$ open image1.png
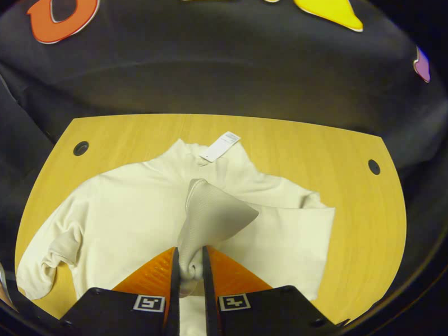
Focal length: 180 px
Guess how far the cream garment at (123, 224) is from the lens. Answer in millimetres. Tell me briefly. The camera is 280 mm from the cream garment at (123, 224).
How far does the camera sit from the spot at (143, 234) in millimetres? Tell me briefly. Roughly 274 mm.
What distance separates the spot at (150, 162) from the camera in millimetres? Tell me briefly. 359 mm, roughly.
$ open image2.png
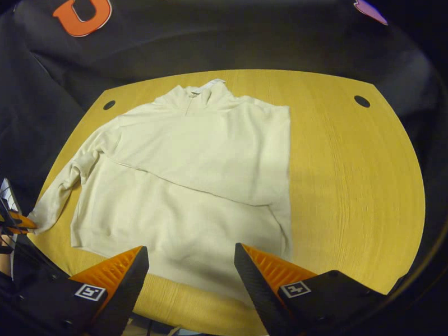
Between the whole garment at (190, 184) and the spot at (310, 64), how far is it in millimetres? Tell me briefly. 571 mm or so.
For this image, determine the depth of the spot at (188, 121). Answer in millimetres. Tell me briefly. I'd estimate 398 mm.
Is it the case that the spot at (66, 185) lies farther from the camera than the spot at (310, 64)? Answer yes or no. No.
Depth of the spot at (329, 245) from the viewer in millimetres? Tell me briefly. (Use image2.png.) It's 227 mm away.
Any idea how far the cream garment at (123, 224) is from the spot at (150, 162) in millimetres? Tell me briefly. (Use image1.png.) Around 158 mm, point to point.
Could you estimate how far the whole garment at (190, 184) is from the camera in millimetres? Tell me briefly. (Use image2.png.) I'd say 294 mm.
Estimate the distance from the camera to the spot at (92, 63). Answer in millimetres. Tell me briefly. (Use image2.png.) 477 mm from the camera.
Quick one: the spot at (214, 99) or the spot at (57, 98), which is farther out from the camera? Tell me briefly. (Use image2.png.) The more distant is the spot at (57, 98).
